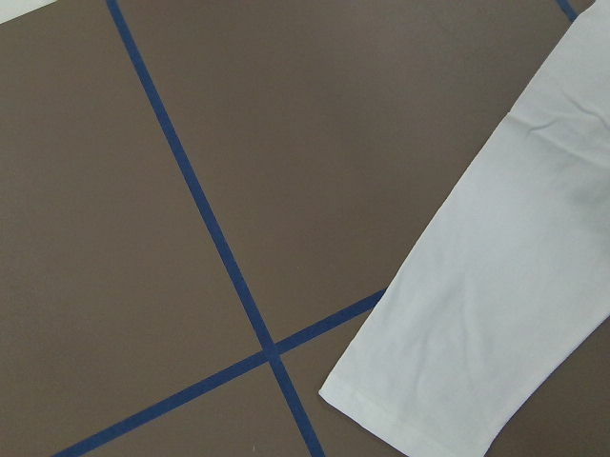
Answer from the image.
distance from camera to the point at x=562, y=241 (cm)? about 37.8 cm
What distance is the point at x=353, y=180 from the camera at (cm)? about 39.2 cm
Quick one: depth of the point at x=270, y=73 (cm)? about 41.7 cm
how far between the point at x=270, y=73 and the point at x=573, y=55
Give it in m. about 0.289 m
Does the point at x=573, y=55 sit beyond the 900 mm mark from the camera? no
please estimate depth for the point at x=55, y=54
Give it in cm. about 42.2 cm
